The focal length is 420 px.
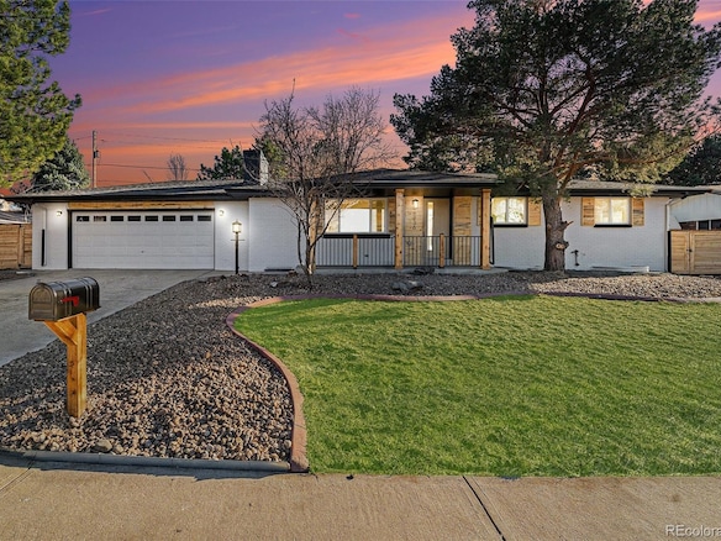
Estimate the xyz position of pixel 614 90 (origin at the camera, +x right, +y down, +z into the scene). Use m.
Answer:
(6.25, -4.44, 10.41)

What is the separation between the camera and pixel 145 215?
1474 cm

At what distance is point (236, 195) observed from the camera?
44.6 ft

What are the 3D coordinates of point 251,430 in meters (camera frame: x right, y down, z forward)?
(-0.87, 1.27, 3.27)

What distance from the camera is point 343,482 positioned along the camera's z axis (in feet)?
8.87

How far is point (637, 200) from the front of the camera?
13853 millimetres

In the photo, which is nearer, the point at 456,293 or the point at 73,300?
the point at 73,300

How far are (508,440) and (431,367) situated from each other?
1559 mm

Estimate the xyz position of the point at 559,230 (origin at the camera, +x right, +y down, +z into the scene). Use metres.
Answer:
(5.51, -1.11, 11.63)

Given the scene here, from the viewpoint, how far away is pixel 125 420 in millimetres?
3410

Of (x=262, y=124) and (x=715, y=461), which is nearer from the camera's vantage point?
(x=715, y=461)

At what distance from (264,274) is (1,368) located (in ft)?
25.3

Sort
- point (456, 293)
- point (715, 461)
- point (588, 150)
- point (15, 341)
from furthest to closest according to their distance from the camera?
point (588, 150)
point (456, 293)
point (15, 341)
point (715, 461)

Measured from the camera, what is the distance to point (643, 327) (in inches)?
251

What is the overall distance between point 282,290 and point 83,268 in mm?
10117

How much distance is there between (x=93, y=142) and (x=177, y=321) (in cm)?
3809

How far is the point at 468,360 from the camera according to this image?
4.97 m

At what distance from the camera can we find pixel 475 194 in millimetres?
13620

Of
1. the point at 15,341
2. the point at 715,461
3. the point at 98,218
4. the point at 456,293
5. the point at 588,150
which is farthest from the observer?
the point at 98,218

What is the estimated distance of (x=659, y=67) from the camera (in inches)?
379

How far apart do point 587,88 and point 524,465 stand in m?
11.1

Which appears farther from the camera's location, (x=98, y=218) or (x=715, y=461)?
(x=98, y=218)

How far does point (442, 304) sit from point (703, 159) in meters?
33.1
